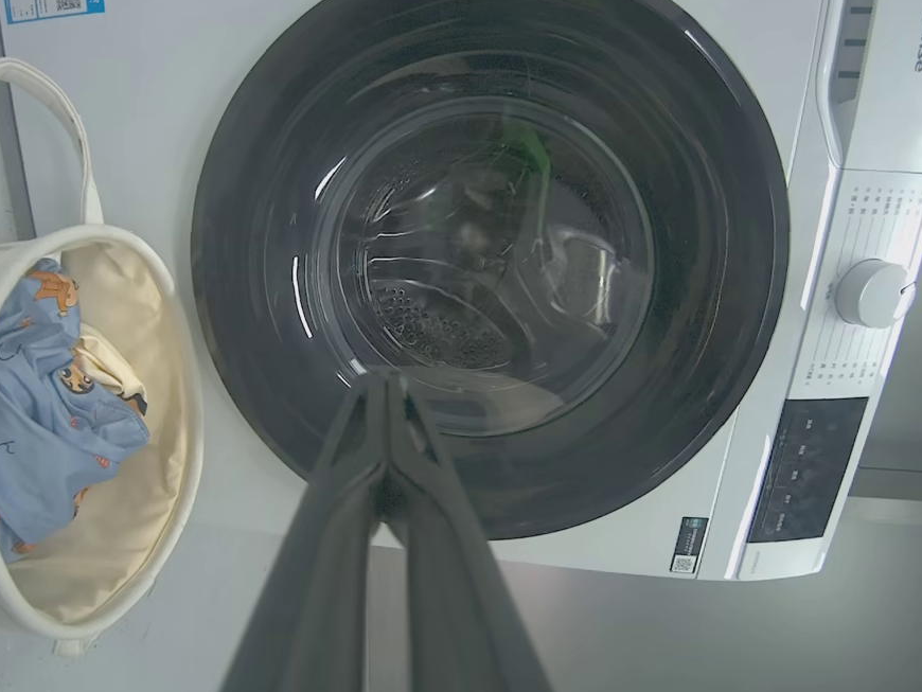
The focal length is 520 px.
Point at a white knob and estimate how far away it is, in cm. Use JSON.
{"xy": [870, 293], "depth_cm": 38.9}
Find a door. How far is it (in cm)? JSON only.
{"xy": [486, 246], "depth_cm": 48.3}
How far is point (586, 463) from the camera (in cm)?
46.4
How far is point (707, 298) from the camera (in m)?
0.42
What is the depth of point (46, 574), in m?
0.41
